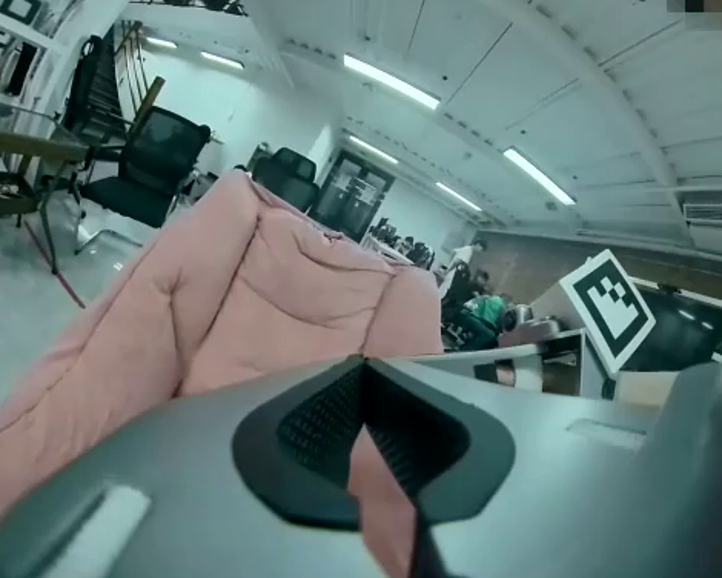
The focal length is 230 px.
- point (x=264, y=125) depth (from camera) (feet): 11.8
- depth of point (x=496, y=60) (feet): 4.5
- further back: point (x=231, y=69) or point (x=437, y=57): point (x=231, y=69)
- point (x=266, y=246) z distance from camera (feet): 1.7
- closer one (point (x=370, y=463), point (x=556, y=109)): point (x=370, y=463)
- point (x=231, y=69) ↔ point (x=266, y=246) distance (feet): 18.4
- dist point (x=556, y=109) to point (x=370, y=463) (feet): 10.2
